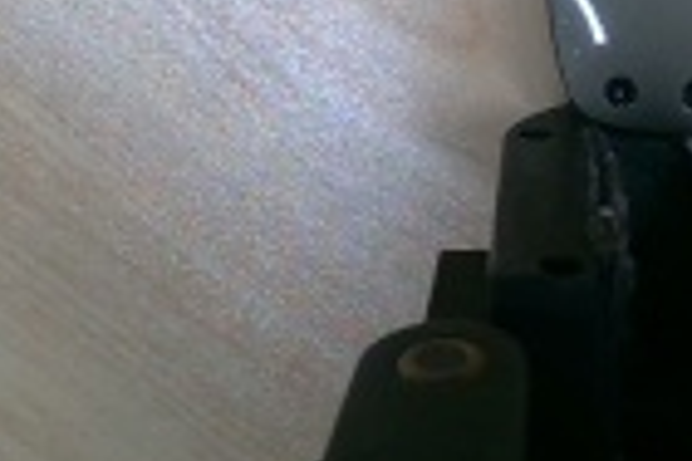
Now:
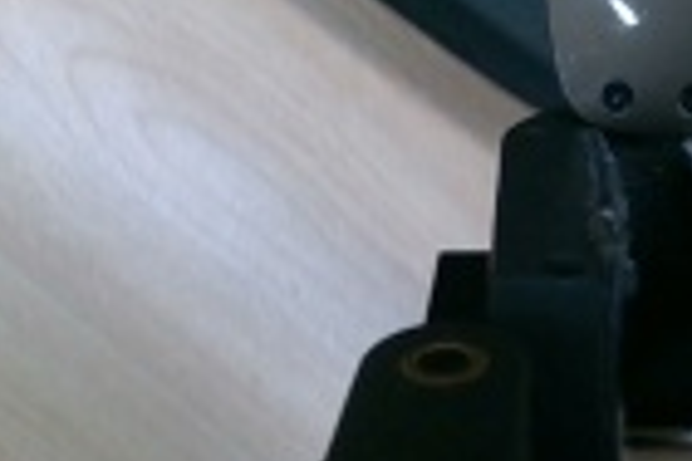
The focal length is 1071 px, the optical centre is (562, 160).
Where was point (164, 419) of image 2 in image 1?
out of view
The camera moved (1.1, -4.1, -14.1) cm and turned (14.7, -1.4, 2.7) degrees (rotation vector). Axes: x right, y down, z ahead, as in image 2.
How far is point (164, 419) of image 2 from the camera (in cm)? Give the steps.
Match in image 1: out of view, so can't triangulate
Estimated depth ≈ 24.5 cm
